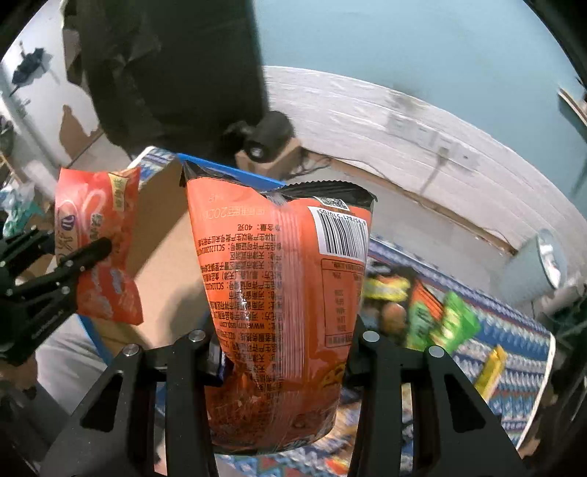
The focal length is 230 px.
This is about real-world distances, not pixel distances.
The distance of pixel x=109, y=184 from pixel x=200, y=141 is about 0.609m.
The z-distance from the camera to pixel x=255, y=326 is 0.065m.
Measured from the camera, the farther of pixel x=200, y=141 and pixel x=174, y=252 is pixel x=200, y=141.
